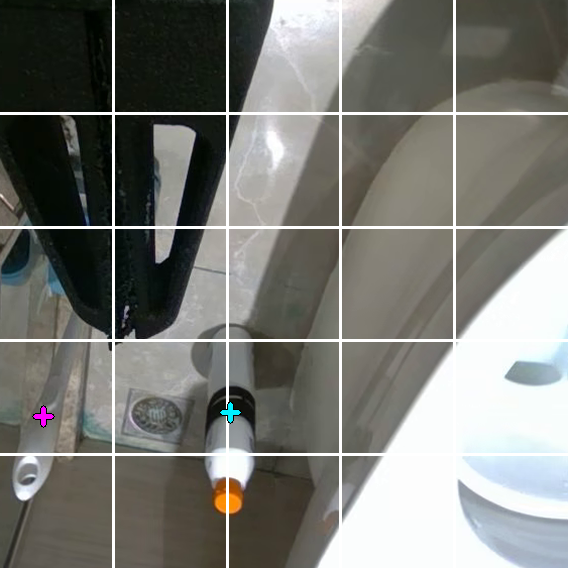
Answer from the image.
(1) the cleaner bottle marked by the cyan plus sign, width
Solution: Maybe 0.059 m.
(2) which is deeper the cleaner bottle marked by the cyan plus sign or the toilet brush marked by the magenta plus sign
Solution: Looks like the cleaner bottle.
